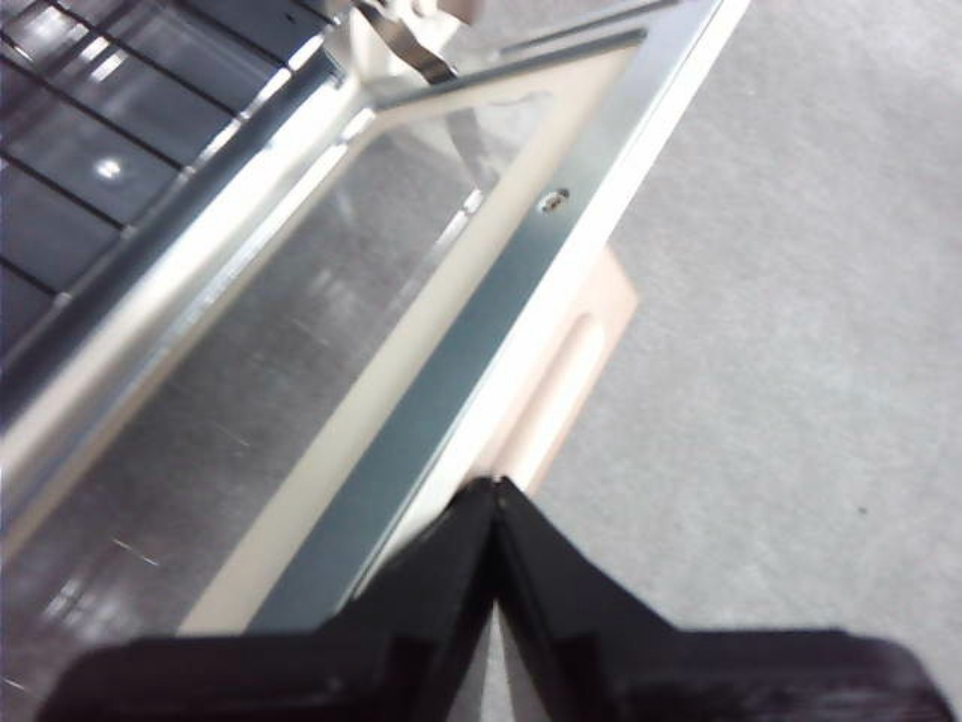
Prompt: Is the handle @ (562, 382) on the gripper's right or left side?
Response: Right

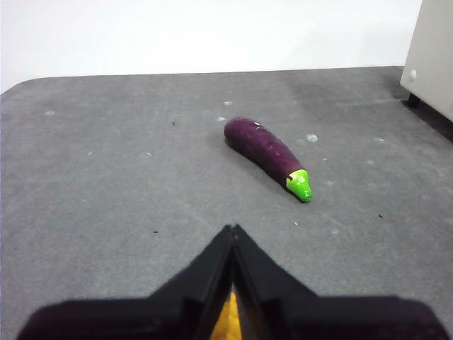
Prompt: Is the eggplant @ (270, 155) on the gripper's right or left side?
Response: Right

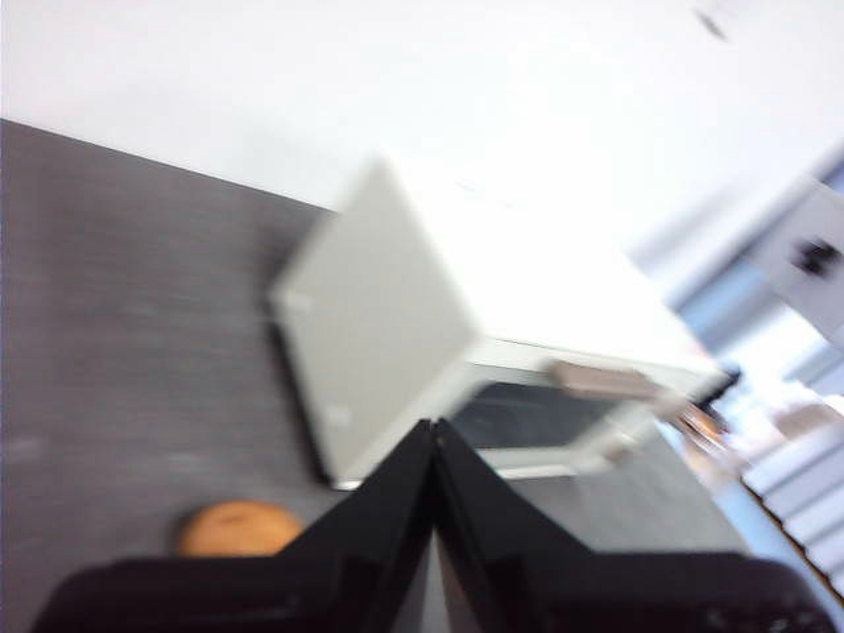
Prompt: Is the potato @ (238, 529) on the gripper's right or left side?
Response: Left

